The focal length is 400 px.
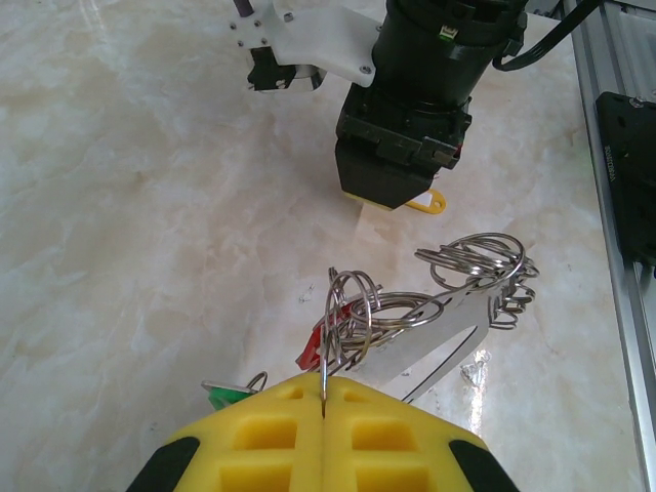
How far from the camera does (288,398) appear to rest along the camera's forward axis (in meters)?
0.080

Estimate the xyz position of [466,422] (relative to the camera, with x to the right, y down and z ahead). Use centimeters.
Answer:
(8.5, 10.2, 23.5)

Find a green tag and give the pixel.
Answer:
(229, 392)

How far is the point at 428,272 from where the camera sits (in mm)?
281

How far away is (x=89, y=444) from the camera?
0.209m

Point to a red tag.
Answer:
(313, 346)

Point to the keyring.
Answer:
[480,258]

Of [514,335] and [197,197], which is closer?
[514,335]

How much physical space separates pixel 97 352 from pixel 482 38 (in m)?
0.256

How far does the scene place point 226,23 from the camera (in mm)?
408

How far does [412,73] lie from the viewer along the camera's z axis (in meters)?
0.190

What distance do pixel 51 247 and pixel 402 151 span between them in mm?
231

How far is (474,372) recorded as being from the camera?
0.251 metres

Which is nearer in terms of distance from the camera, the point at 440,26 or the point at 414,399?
the point at 440,26

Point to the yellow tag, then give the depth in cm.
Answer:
(431, 203), 31.2 cm

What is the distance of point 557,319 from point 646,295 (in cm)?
8.1

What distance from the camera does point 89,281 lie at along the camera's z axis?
0.254m

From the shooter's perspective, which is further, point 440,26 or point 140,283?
point 140,283

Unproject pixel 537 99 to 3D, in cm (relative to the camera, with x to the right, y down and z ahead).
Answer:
(21.7, -15.0, 40.0)

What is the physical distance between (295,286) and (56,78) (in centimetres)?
28.1

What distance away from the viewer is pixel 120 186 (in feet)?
0.961
